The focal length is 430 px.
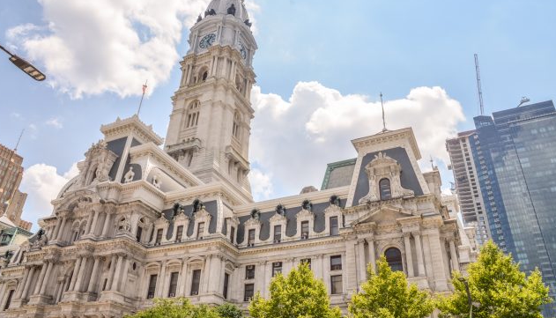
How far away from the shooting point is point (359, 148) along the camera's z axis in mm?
48771

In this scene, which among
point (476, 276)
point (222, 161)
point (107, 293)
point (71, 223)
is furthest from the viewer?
point (222, 161)

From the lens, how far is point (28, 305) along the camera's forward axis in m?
46.9

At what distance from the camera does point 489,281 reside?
2894cm

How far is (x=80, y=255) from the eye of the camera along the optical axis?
48.0 metres

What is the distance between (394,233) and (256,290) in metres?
15.8

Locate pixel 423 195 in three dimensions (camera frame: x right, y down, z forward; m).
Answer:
(14.06, 3.50, 41.07)

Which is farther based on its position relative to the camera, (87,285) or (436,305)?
(87,285)

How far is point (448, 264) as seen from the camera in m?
40.8

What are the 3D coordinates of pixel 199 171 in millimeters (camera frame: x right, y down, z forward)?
(-12836, 2026, 69795)

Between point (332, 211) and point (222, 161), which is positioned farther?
point (222, 161)

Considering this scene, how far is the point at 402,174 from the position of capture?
1742 inches

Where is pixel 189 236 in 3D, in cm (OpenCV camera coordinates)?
(-1025, 894, 4915)

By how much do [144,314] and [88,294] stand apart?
13.4m

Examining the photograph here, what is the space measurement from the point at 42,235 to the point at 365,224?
1621 inches

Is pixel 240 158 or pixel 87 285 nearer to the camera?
pixel 87 285

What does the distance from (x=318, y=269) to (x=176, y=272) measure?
1603cm

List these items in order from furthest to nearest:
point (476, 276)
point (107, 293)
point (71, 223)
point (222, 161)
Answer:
point (222, 161) → point (71, 223) → point (107, 293) → point (476, 276)

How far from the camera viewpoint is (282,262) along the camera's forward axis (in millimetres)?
46024

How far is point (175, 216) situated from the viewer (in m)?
51.5

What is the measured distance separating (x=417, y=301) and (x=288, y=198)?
75.1ft

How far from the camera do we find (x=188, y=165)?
72119 millimetres

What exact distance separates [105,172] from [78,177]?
4847 millimetres
